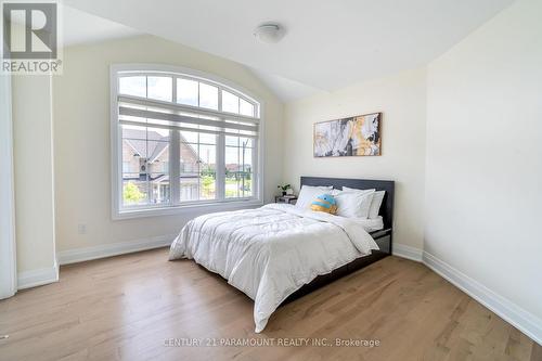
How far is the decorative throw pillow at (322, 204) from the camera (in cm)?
332.6
